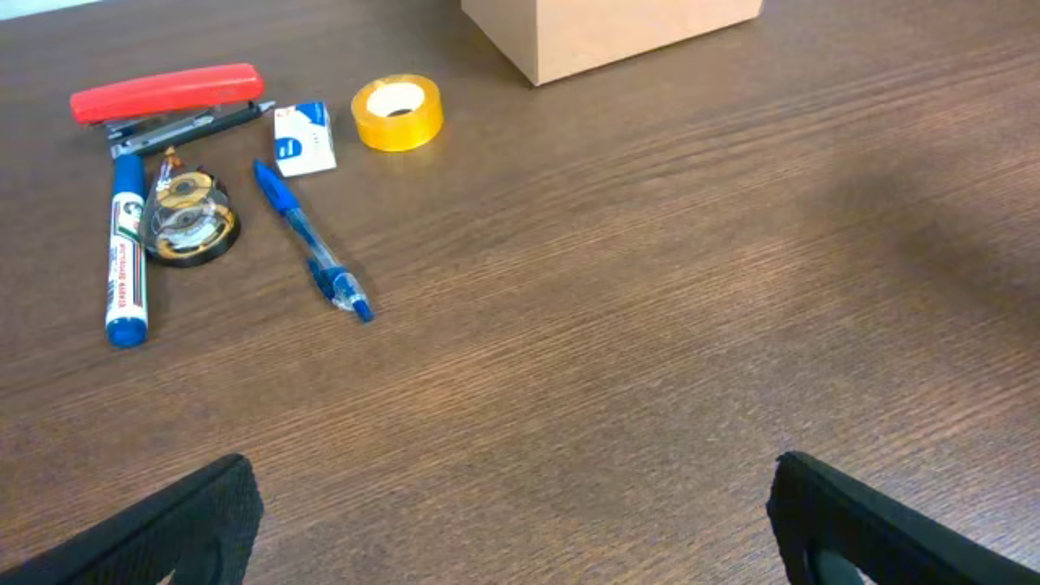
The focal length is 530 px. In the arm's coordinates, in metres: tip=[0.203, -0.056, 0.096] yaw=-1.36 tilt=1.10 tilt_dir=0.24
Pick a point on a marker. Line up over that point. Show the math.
Marker: pixel (124, 244)
Spot straight below the gripper: (530, 579)
Offset right in the picture ≈ -0.205 m
Offset up in the picture ≈ 0.146 m
Picture right, in the arm's axes = (cos(yaw), sin(yaw)) = (cos(-1.36), sin(-1.36)) = (0.209, -0.978)
Picture up, in the arm's axes = (-sin(yaw), cos(yaw)) = (0.978, 0.209)
Move = offset right × picture right + offset up × picture up = -0.205 × (0.209, -0.978) + 0.146 × (0.978, 0.209) = (0.100, 0.231) m
Target = tip + move = (0.203, -0.056) + (0.100, 0.231) = (0.303, 0.175) m
Distance to move = √(0.100² + 0.231²) = 0.252 m
Already lined up (within 0.02 m)? 0.252 ≥ 0.02, so no
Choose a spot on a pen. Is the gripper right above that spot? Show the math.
Pen: pixel (312, 241)
Spot straight below the gripper: (530, 579)
Offset right in the picture ≈ -0.112 m
Offset up in the picture ≈ 0.153 m
Picture right, in the arm's axes = (cos(yaw), sin(yaw)) = (cos(-1.36), sin(-1.36)) = (0.209, -0.978)
Picture up, in the arm's axes = (-sin(yaw), cos(yaw)) = (0.978, 0.209)
Move = offset right × picture right + offset up × picture up = -0.112 × (0.209, -0.978) + 0.153 × (0.978, 0.209) = (0.126, 0.142) m
Target = tip + move = (0.203, -0.056) + (0.126, 0.142) = (0.329, 0.086) m
Distance to move = √(0.126² + 0.142²) = 0.190 m
Lined up (within 0.02 m)? 0.190 ≥ 0.02, so no
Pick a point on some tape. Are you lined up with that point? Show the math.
Tape: pixel (398, 112)
Spot straight below the gripper: (530, 579)
Offset right in the picture ≈ -0.080 m
Offset up in the picture ≈ 0.248 m
Picture right, in the arm's axes = (cos(yaw), sin(yaw)) = (cos(-1.36), sin(-1.36)) = (0.209, -0.978)
Picture up, in the arm's axes = (-sin(yaw), cos(yaw)) = (0.978, 0.209)
Move = offset right × picture right + offset up × picture up = -0.080 × (0.209, -0.978) + 0.248 × (0.978, 0.209) = (0.226, 0.130) m
Target = tip + move = (0.203, -0.056) + (0.226, 0.130) = (0.429, 0.074) m
Distance to move = √(0.226² + 0.130²) = 0.261 m
Lined up (within 0.02 m)? 0.261 ≥ 0.02, so no
